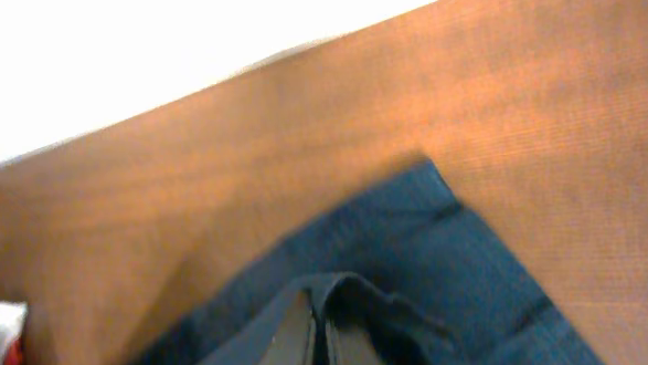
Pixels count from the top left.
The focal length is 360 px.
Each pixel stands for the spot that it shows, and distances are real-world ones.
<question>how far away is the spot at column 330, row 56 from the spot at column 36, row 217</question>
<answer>The spot at column 330, row 56 lies at a distance from the spot at column 36, row 217 of about 549 mm.</answer>
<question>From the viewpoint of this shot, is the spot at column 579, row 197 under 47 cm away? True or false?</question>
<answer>True</answer>
